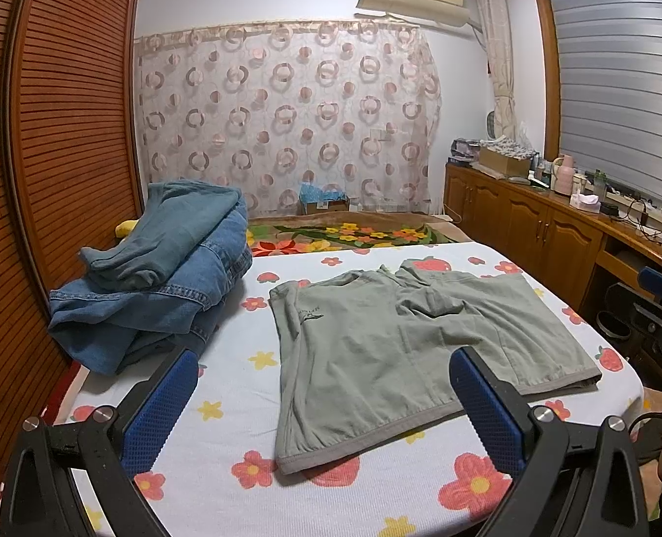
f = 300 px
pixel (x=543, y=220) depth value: 1.30 m
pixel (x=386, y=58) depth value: 1.77 m
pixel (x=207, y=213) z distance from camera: 0.34 m
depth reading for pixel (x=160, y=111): 1.70 m
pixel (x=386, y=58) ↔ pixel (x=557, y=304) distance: 2.09 m
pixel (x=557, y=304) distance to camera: 0.38 m
